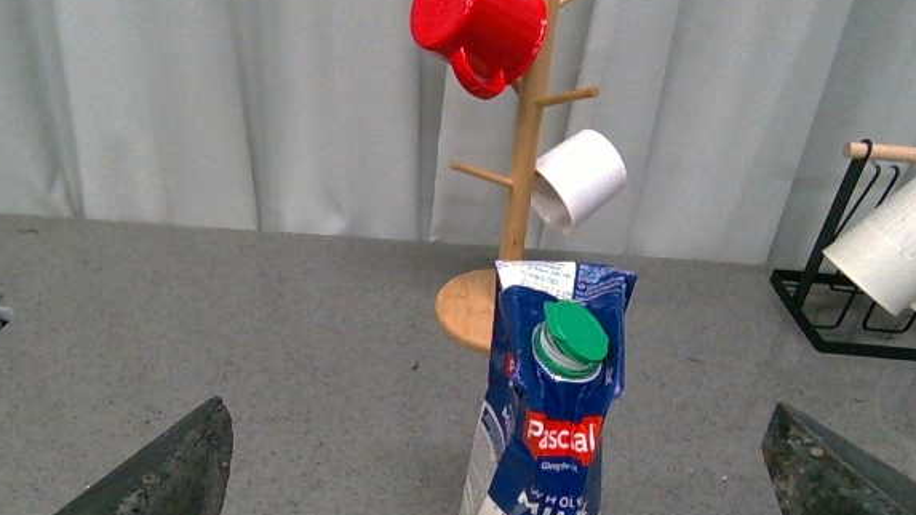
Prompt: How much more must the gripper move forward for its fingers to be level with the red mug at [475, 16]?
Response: 0.367m ahead.

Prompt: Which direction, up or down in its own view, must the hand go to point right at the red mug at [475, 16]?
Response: Camera frame says up.

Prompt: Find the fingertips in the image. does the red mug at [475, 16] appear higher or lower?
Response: In the image, the red mug at [475, 16] appears higher than the fingertips.

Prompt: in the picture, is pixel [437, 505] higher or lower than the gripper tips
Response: Pixel [437, 505] is lower in the picture.

